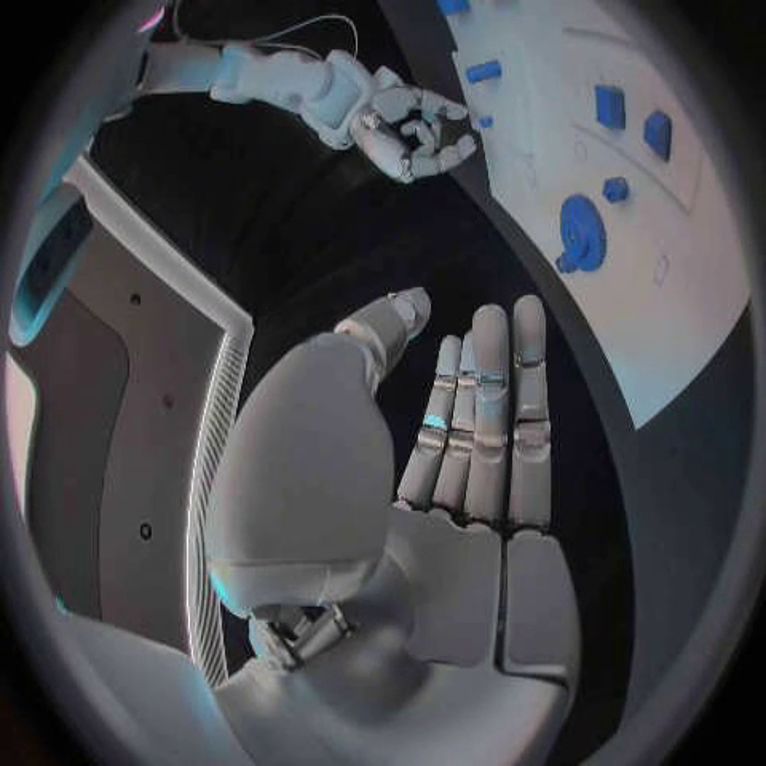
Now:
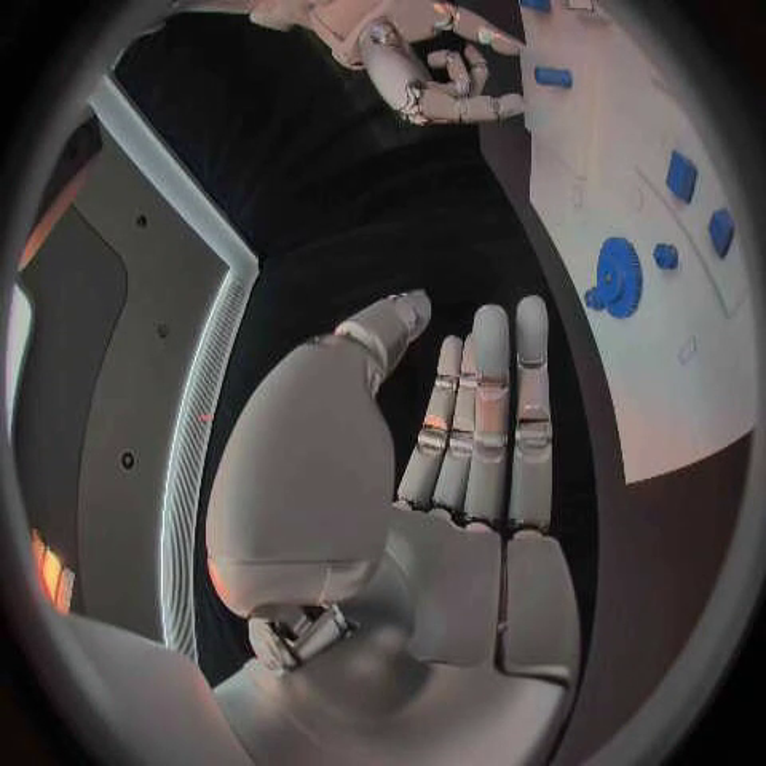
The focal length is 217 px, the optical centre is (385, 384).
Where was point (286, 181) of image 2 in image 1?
[268, 237]
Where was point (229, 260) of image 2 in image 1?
[223, 324]
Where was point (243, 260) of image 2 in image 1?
[237, 321]
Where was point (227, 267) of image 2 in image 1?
[222, 330]
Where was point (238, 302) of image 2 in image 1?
[238, 362]
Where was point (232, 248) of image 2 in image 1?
[225, 311]
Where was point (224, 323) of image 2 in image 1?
[226, 384]
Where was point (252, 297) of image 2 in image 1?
[251, 355]
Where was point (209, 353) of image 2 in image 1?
[215, 416]
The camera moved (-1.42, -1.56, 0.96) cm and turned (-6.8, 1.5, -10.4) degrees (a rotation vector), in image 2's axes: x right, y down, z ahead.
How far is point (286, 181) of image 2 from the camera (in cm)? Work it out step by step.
Same point in image 1: (268, 237)
Lens distortion: too large to triangulate
Estimated depth ≈ 99.2 cm
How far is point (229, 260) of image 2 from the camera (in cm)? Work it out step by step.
Same point in image 1: (223, 324)
Lens distortion: too large to triangulate
Estimated depth ≈ 129.0 cm
